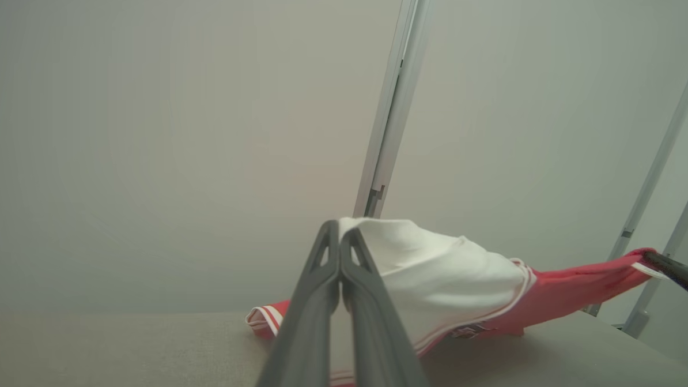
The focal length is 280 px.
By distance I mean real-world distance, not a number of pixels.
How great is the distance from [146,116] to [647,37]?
50.19 inches

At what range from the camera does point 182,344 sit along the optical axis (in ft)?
0.935

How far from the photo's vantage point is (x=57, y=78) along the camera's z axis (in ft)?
1.329

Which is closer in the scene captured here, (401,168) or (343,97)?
(343,97)

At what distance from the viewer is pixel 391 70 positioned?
57.6cm

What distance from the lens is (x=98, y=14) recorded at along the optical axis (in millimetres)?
398

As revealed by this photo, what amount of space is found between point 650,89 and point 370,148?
929 millimetres

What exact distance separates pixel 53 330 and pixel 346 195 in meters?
0.480

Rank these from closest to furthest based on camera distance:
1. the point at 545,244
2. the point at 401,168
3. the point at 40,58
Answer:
the point at 40,58 → the point at 401,168 → the point at 545,244

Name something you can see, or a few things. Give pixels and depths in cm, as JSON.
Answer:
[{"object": "metal post", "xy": [396, 104], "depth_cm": 60.5}]

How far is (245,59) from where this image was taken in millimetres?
483

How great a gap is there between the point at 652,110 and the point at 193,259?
1.364 metres

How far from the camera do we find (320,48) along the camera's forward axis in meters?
0.515

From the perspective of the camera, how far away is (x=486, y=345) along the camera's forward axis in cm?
38.2

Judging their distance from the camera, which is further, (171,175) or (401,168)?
(401,168)

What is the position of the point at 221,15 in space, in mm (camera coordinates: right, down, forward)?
(-200, -291, 450)

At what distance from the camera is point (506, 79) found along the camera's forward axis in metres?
0.660

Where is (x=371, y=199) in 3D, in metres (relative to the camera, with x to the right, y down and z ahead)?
(0.062, 0.013, 0.656)
